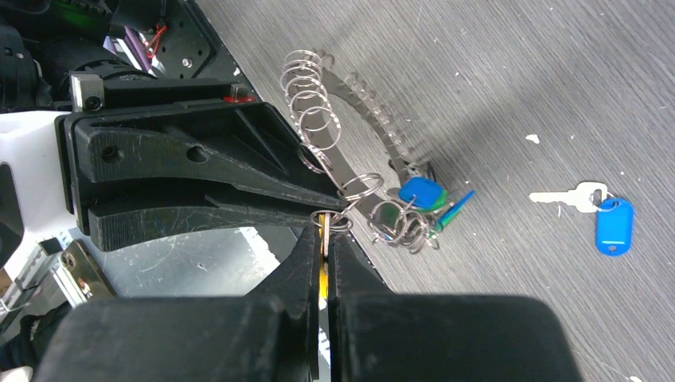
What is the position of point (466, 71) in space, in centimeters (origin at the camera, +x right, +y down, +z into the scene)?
(11.3, -10.5, 29.1)

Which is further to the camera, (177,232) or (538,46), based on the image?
(538,46)

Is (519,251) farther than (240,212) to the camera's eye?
Yes

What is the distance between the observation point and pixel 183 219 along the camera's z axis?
0.167 meters

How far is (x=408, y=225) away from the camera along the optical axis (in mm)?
191

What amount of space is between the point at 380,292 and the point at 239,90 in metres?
0.156

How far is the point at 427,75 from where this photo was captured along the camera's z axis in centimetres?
30.4

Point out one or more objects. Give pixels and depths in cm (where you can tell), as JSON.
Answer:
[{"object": "keyring", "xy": [382, 119]}, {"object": "loose key", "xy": [561, 197], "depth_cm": 28.3}]

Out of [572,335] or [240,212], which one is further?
[572,335]

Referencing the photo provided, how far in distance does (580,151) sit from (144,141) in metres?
0.304

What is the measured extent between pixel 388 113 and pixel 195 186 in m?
0.209

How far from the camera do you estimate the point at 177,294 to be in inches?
19.99

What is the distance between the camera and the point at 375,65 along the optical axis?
0.321 m

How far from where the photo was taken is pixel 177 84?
0.171 metres

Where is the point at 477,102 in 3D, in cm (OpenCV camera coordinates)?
(12.3, -8.0, 29.3)

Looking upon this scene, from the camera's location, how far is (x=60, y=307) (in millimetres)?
704

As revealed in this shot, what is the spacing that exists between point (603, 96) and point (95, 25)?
1.198 ft

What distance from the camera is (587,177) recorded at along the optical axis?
0.273 metres
